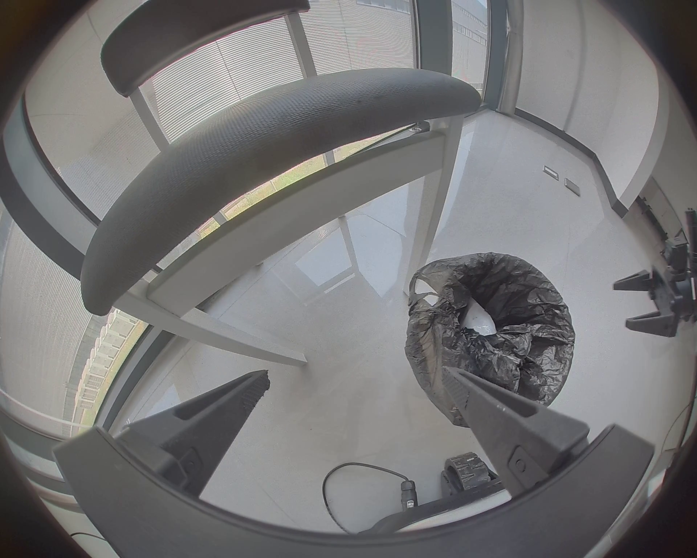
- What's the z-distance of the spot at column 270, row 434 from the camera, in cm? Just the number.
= 36.3
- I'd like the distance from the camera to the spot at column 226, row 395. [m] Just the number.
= 0.062
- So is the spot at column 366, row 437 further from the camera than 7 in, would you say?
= yes
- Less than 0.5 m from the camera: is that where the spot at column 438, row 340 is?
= yes
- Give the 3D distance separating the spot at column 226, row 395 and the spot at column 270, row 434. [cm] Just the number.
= 47.2
